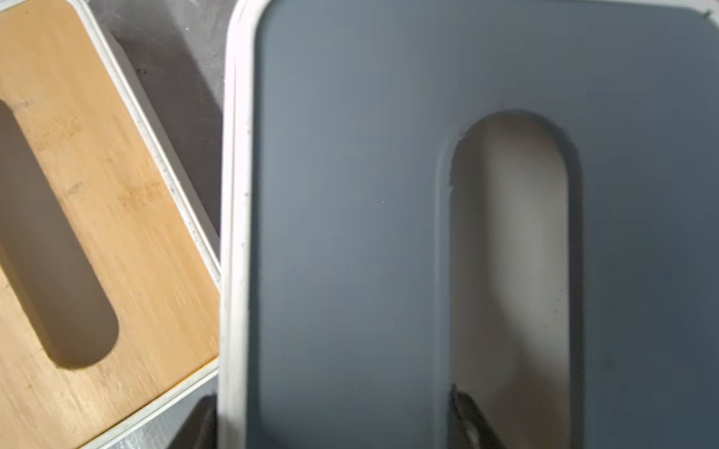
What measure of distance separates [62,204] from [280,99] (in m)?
0.151

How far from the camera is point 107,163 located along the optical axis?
0.192 m

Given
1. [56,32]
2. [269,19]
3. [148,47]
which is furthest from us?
[148,47]

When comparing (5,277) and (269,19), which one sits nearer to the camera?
(269,19)

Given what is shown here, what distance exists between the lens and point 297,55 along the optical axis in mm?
89

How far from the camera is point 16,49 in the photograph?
0.591ft

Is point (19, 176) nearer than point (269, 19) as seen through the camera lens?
No

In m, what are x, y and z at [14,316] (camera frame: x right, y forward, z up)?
(-0.144, 0.187, -0.035)

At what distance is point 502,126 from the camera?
0.330 ft

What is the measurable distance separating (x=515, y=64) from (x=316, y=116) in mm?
46

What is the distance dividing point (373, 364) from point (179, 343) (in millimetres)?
137

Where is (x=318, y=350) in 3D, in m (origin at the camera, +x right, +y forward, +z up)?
(-0.008, 0.093, -0.023)

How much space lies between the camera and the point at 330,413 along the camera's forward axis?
0.308 feet

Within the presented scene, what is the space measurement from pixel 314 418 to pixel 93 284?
0.150m

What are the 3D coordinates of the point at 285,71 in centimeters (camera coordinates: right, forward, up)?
(-1.5, 8.8, 2.9)

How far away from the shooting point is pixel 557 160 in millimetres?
103

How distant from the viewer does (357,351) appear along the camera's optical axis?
0.094 metres

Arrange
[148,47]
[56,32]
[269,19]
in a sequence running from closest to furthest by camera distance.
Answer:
[269,19]
[56,32]
[148,47]

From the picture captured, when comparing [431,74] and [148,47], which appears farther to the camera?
[148,47]

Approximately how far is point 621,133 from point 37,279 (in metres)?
0.220

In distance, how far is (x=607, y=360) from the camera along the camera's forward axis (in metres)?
0.105

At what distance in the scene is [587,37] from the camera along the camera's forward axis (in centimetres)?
10.1

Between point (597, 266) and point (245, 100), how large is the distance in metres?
0.082
